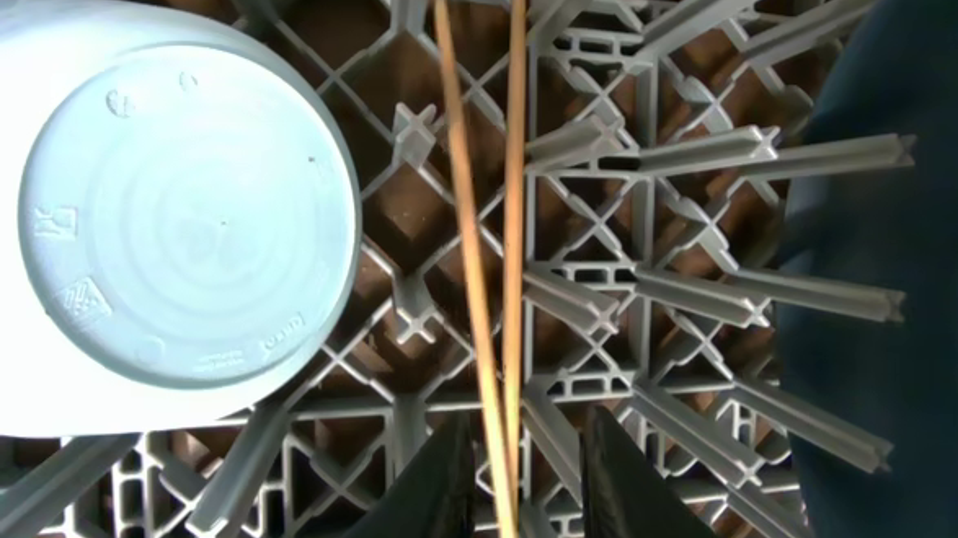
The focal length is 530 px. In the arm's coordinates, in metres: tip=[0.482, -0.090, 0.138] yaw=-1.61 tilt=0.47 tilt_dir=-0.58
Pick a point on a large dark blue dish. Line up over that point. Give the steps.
Large dark blue dish: pixel (931, 214)
Spot straight below the gripper: (439, 331)
Offset right in the picture ≈ 0.147 m
Offset up in the picture ≈ 0.049 m
Picture right, in the arm's axes = (cos(yaw), sin(yaw)) = (cos(-1.61), sin(-1.61)) = (-0.039, -0.999)
Picture up, in the arm's axes = (-sin(yaw), cos(yaw)) = (0.999, -0.039)
Move = offset right × picture right + offset up × picture up = 0.147 × (-0.039, -0.999) + 0.049 × (0.999, -0.039) = (0.043, -0.149) m
Target = tip + move = (0.482, -0.090) + (0.043, -0.149) = (0.525, -0.239) m
Distance to move = √(0.043² + (-0.149)²) = 0.155 m
Already lined up (within 0.02 m)? 0.155 ≥ 0.02, so no
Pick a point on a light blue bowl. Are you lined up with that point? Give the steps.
Light blue bowl: pixel (172, 214)
Spot straight below the gripper: (439, 331)
Offset right in the picture ≈ -0.068 m
Offset up in the picture ≈ 0.044 m
Picture right, in the arm's axes = (cos(yaw), sin(yaw)) = (cos(-1.61), sin(-1.61)) = (-0.039, -0.999)
Picture up, in the arm's axes = (-sin(yaw), cos(yaw)) = (0.999, -0.039)
Move = offset right × picture right + offset up × picture up = -0.068 × (-0.039, -0.999) + 0.044 × (0.999, -0.039) = (0.047, 0.066) m
Target = tip + move = (0.482, -0.090) + (0.047, 0.066) = (0.529, -0.024) m
Distance to move = √(0.047² + 0.066²) = 0.081 m
Lined up (within 0.02 m)? 0.081 ≥ 0.02, so no
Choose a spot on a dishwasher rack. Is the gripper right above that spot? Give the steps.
Dishwasher rack: pixel (702, 302)
Spot straight below the gripper: (439, 331)
Offset right in the picture ≈ 0.086 m
Offset up in the picture ≈ 0.017 m
Picture right, in the arm's axes = (cos(yaw), sin(yaw)) = (cos(-1.61), sin(-1.61)) = (-0.039, -0.999)
Picture up, in the arm's axes = (-sin(yaw), cos(yaw)) = (0.999, -0.039)
Move = offset right × picture right + offset up × picture up = 0.086 × (-0.039, -0.999) + 0.017 × (0.999, -0.039) = (0.014, -0.087) m
Target = tip + move = (0.482, -0.090) + (0.014, -0.087) = (0.496, -0.177) m
Distance to move = √(0.014² + (-0.087)²) = 0.088 m
Lined up (within 0.02 m)? 0.088 ≥ 0.02, so no
